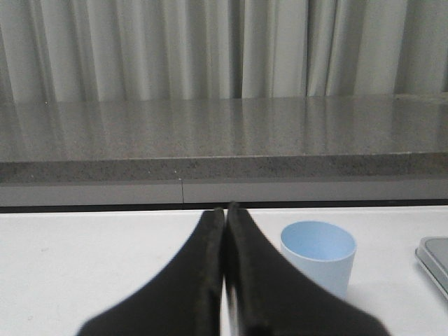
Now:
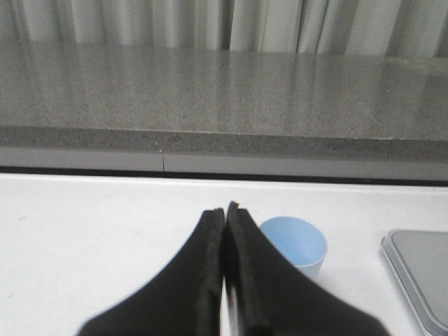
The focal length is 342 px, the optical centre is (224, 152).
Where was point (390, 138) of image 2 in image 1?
[409, 153]
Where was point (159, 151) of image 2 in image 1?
[179, 180]
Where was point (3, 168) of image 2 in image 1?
[27, 206]
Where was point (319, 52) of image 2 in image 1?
[328, 95]
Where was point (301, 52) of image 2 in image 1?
[310, 95]
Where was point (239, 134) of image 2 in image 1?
[256, 158]
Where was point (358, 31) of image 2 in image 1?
[363, 73]
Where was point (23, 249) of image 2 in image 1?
[44, 276]
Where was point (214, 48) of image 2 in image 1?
[227, 97]
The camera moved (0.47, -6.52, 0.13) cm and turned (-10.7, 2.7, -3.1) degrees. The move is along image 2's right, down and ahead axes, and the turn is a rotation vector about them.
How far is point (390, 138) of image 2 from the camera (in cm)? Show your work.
Same point in image 1: (409, 153)
Lens distortion: small
With the camera's turn undone = (409, 153) rotated by (10.7, -2.7, 3.1) degrees = (392, 99)
Disparity in y = 99 - 138 = -39 px
Pixels from centre = 99 - 152 = -53 px
Depth = (focal length * move down - pixels from centre * move ahead) / disparity = (342 * (-6.52) - (-53) * 0.13) / (-39) = (-2229.84 - (-6.89)) / (-39) = -2222.95 / (-39) = 57.0 cm
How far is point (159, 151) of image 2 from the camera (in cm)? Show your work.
Same point in image 1: (179, 180)
Lens distortion: small
With the camera's turn undone = (179, 180) rotated by (10.7, -2.7, 3.1) degrees = (163, 113)
Disparity in y = 113 - 151 = -38 px
Pixels from centre = 113 - 152 = -39 px
Depth = (focal length * move down - pixels from centre * move ahead) / disparity = (342 * (-6.52) - (-39) * 0.13) / (-38) = (-2229.84 - (-5.07)) / (-38) = -2224.77 / (-38) = 58.5 cm
